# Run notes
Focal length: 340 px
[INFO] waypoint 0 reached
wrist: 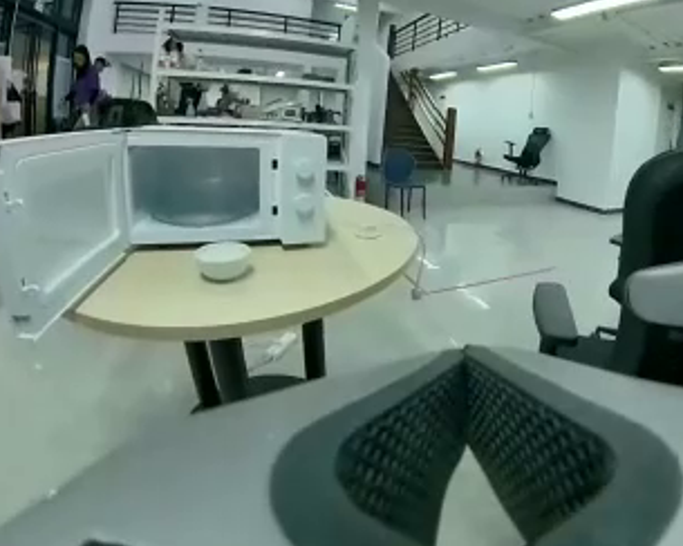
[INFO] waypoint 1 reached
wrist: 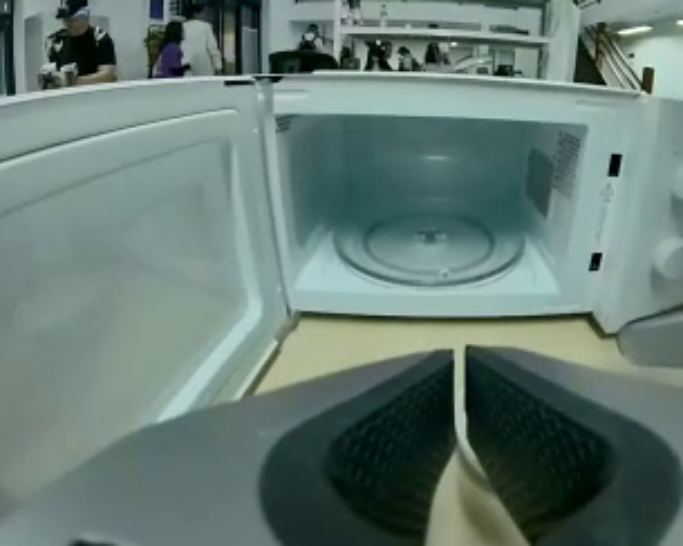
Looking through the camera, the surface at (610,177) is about 0.2m away.
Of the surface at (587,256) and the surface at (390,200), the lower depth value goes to the surface at (587,256).
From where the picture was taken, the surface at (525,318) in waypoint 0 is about 1.8m away.
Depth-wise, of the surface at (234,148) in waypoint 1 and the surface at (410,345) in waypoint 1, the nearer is the surface at (234,148) in waypoint 1.
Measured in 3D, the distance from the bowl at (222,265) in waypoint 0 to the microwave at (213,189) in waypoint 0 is 0.2m.
